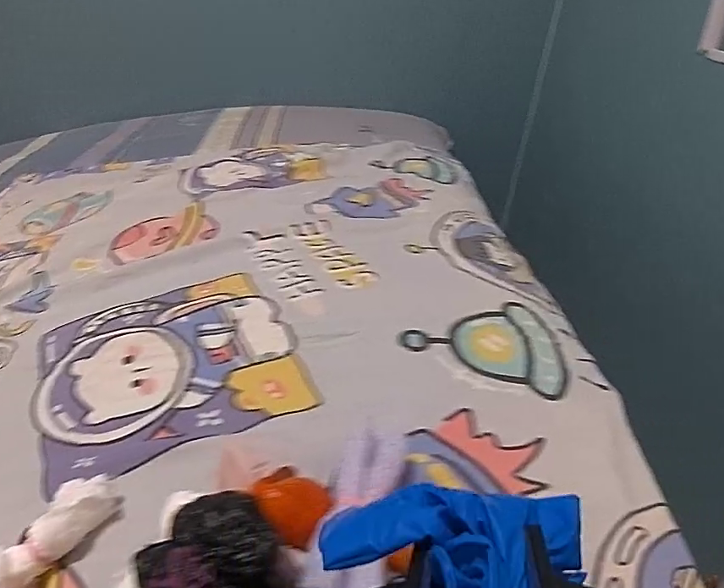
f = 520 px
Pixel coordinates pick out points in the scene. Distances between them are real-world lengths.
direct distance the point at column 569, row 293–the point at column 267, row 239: 35 in
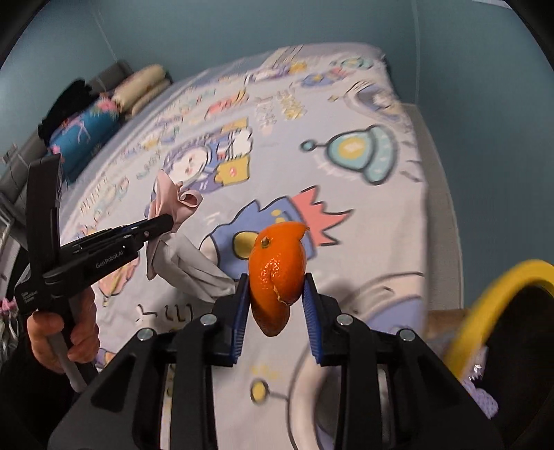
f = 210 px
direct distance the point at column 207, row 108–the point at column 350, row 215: 26 in
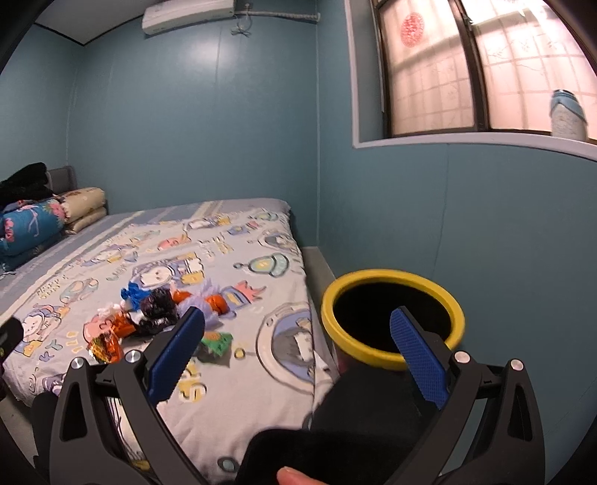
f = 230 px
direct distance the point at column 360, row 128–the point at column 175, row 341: 47 in
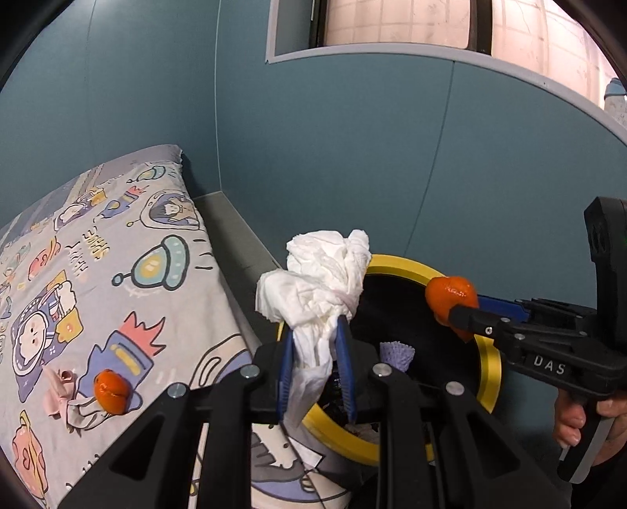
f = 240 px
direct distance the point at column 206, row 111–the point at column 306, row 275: 64 in
